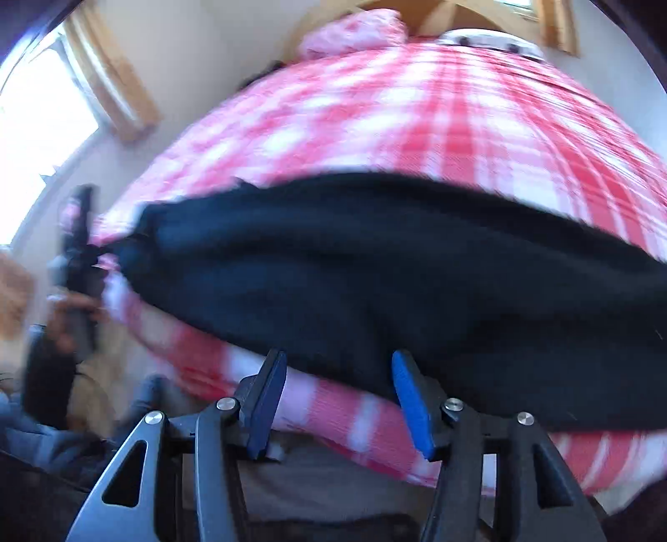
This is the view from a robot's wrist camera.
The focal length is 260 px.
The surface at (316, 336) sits 5.4 inches from the camera.
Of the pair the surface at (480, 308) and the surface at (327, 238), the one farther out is the surface at (327, 238).
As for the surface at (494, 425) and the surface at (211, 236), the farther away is the surface at (211, 236).
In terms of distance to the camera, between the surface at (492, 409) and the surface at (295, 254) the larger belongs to the surface at (295, 254).
